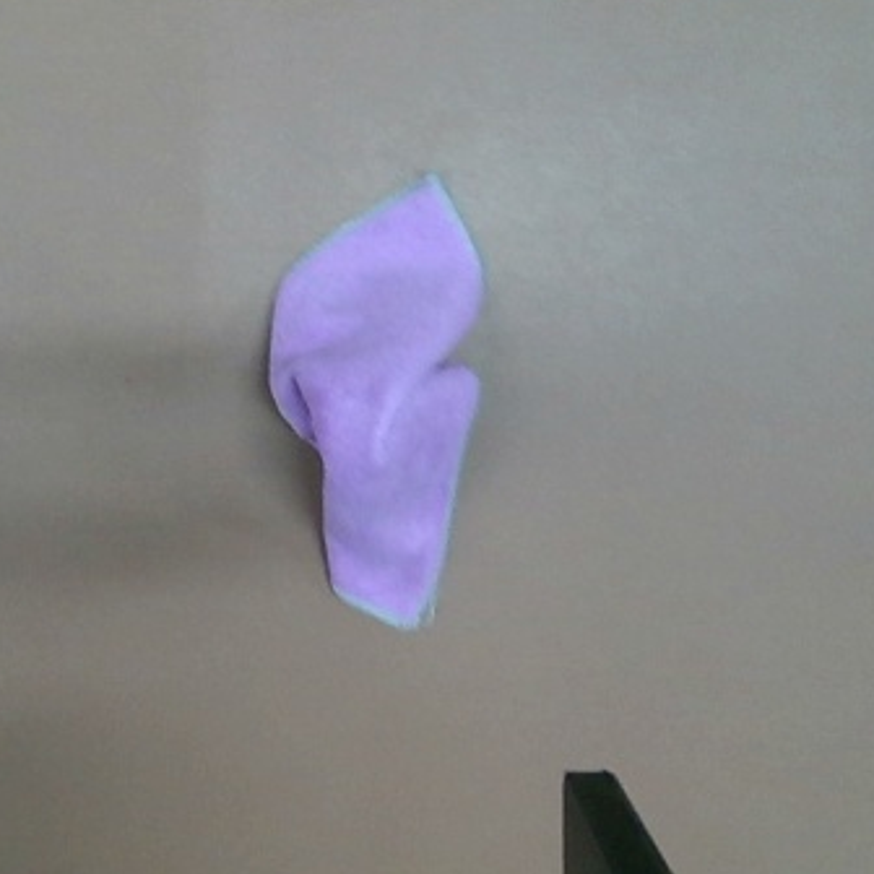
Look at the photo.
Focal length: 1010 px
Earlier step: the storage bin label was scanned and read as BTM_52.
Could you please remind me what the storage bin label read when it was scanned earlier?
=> BTM_52
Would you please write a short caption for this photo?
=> Crumpled purple cloth on a plain surface
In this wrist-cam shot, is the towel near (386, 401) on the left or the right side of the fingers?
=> right
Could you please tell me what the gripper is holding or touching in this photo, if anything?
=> Nothing visible
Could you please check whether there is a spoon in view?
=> No, there is no spoon in view.
